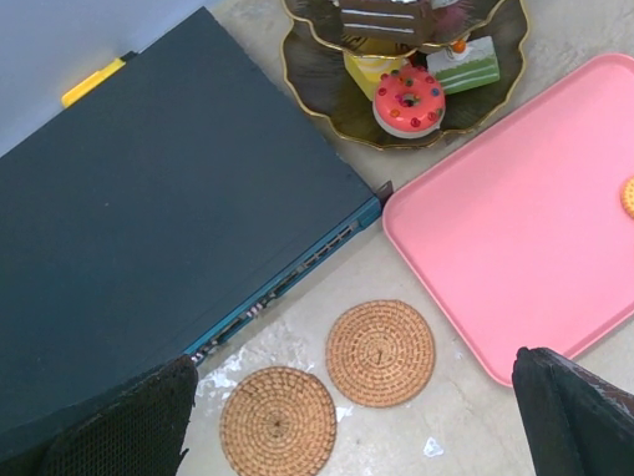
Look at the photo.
Q: narrower than 4.5 cm, the red donut? Yes or no?
A: No
Q: The pink tray at (510, 227) and the red donut at (411, 97): distance in cm? Tell me briefly.
A: approx 15.3 cm
Q: How far is the pink tray from where the picture was taken in cm? Tell me briefly.
A: Approximately 50.9 cm.
